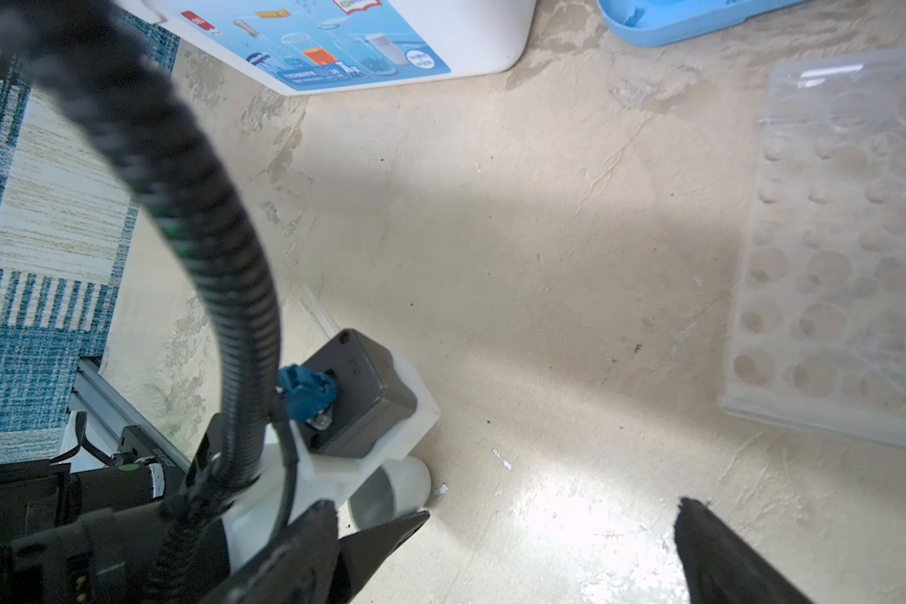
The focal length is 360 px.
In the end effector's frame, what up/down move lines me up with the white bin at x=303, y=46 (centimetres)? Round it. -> up: 13 centimetres
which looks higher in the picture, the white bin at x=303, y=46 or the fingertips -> the white bin at x=303, y=46
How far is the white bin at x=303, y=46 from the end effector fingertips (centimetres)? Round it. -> roughly 32 centimetres
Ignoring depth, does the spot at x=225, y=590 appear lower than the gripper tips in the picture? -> yes
